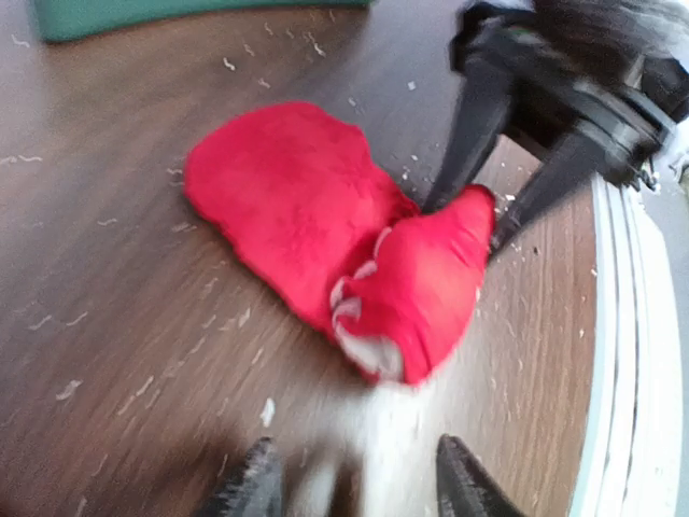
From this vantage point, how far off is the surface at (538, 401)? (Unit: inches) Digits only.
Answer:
6.1
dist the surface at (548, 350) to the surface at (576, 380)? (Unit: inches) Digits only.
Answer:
1.1
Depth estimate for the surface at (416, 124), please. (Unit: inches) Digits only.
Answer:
8.7
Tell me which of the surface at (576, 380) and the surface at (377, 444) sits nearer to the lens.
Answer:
surface at (377, 444)
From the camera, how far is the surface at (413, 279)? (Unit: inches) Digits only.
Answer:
4.3
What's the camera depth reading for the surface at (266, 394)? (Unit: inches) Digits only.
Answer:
4.6
